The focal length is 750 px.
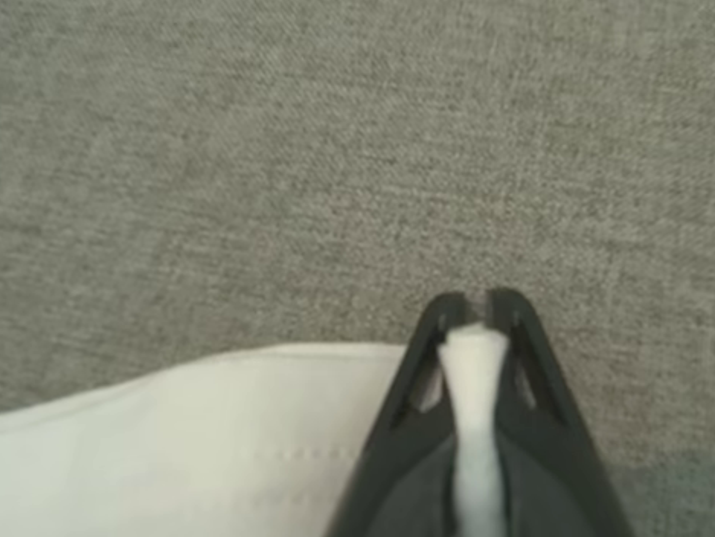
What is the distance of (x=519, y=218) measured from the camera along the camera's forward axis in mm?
100

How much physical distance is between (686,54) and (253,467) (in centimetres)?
8.5

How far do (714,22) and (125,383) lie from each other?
10.0 centimetres

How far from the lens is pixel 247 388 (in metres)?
0.093

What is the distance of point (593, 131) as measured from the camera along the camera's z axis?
0.104m

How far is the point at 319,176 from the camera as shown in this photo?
0.107 metres

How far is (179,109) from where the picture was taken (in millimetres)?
116

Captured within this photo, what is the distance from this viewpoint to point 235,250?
10.4 centimetres

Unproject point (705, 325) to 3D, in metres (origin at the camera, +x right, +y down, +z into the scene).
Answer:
(0.044, 0.007, 0.090)

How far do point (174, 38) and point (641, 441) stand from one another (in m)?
0.092

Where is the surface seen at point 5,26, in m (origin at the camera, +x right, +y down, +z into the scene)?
(-0.058, -0.040, 0.130)

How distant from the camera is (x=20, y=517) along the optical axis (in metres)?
0.093

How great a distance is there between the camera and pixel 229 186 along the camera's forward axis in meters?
0.108

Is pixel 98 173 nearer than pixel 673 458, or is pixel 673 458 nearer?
pixel 673 458

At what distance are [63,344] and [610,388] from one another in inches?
2.74

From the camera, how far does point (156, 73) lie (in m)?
0.120

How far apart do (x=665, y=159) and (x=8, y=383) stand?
3.61 inches

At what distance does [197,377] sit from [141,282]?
17mm

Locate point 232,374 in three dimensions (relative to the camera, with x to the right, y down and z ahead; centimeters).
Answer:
(-1.5, 1.3, 9.4)
